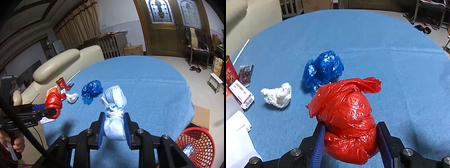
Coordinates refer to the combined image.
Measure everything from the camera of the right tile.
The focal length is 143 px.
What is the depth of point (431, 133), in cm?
25.2
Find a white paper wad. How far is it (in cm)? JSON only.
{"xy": [277, 95], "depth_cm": 27.6}
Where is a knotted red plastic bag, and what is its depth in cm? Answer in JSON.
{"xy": [348, 115], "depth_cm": 10.6}
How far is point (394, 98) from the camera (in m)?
0.311
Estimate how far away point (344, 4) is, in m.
2.318
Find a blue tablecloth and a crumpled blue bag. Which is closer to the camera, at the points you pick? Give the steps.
Blue tablecloth: pixel (396, 74), depth ≈ 36.1 cm
Crumpled blue bag: pixel (323, 70), depth ≈ 30.3 cm
Depths: 30.3 < 36.1
Closer: crumpled blue bag
